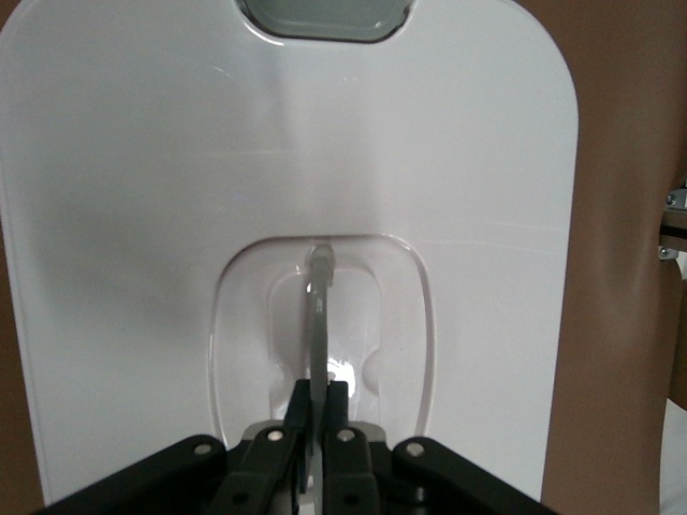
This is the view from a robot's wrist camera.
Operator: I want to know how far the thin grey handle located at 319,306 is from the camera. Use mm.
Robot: About 159 mm.
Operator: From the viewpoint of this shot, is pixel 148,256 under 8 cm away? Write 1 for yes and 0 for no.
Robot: 0
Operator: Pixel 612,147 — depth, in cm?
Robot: About 43.9 cm.
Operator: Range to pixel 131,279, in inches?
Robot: About 6.2 in.
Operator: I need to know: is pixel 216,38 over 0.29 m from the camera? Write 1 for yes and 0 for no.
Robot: 0
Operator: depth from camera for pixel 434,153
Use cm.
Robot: About 16.8 cm.
